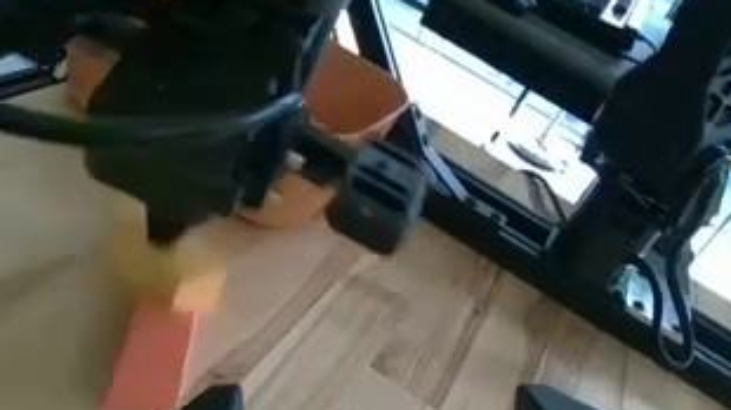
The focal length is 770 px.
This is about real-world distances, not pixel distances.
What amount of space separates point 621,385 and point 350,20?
0.30 metres

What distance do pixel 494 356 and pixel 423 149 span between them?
0.17 meters

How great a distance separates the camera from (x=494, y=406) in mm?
418

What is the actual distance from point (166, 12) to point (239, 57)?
0.03 m

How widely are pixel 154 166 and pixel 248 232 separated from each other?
21.6cm

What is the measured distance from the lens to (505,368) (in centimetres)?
45.4

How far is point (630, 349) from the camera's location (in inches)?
21.15

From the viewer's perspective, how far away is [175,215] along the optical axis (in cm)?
25.0

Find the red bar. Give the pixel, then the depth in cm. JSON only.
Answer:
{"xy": [154, 361], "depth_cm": 31.6}

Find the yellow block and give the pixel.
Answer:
(185, 286)

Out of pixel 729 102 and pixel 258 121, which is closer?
pixel 258 121

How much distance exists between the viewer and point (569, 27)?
0.95 meters

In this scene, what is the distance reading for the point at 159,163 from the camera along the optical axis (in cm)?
24.1

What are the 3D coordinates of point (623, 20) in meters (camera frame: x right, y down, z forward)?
(0.300, -0.214, 0.949)

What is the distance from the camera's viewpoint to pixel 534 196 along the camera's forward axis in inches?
24.35

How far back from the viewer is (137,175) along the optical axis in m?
0.24

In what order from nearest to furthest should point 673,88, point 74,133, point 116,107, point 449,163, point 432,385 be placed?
point 74,133 → point 116,107 → point 432,385 → point 673,88 → point 449,163

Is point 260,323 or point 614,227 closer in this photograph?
point 260,323

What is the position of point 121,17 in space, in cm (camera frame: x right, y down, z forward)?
(-8.8, -6.6, 27.8)
